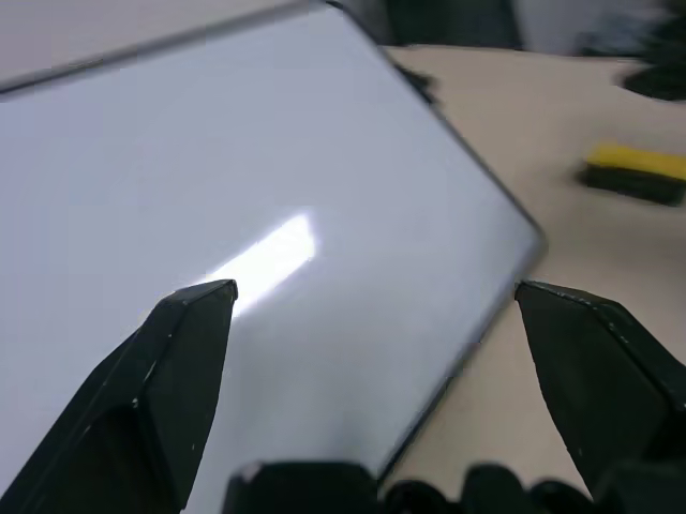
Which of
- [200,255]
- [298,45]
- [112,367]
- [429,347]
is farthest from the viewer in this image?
[298,45]

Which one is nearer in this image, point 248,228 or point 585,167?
point 248,228

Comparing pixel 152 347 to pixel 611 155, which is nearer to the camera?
pixel 152 347

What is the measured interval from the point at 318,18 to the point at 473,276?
17.2cm

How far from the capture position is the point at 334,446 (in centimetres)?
14.9

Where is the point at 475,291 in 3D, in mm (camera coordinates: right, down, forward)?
(66, 16, 210)

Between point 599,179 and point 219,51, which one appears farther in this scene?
point 599,179

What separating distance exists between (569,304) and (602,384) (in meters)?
0.016

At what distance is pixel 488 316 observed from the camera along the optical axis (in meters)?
0.208

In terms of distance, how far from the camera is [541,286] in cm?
9.4

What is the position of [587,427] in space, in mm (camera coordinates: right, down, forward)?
(43, 30, 74)

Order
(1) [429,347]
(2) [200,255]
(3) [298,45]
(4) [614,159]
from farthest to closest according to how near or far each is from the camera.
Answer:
(4) [614,159]
(3) [298,45]
(1) [429,347]
(2) [200,255]

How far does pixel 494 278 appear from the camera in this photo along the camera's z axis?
0.722 feet

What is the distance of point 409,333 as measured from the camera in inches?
7.21

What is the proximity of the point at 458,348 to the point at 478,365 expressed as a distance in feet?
0.041

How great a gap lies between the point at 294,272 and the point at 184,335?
0.101 m

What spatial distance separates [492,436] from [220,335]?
4.98 inches

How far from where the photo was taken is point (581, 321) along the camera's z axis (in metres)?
0.077

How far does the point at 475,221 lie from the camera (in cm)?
23.3

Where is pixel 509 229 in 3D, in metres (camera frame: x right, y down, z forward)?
(0.096, -0.017, 0.243)

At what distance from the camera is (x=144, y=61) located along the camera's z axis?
0.594 ft

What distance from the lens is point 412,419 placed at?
6.57 inches
